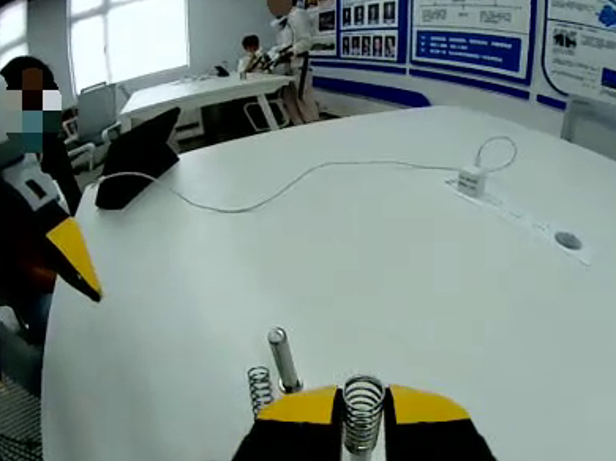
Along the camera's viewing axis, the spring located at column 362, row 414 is 109mm out.
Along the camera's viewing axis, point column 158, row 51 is 3668mm out.
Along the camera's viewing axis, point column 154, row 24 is 3460mm out.
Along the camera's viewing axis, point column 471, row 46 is 1966mm out.
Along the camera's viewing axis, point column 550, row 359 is 199mm out.
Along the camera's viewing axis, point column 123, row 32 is 3323mm out.
